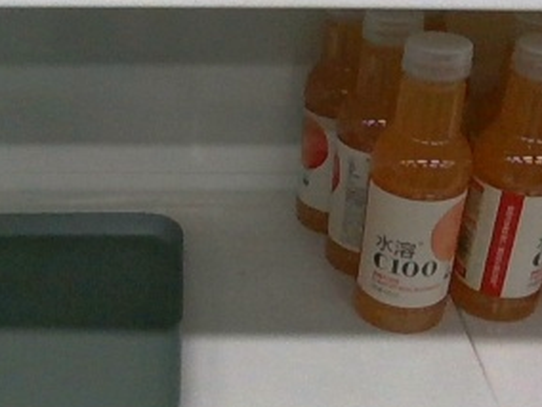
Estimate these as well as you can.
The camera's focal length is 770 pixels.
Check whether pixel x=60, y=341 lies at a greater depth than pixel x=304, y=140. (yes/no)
no

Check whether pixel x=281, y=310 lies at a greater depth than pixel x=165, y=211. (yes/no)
no

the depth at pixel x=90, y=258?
58.1 centimetres

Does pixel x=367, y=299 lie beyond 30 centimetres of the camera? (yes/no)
yes

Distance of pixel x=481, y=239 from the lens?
52.3 centimetres

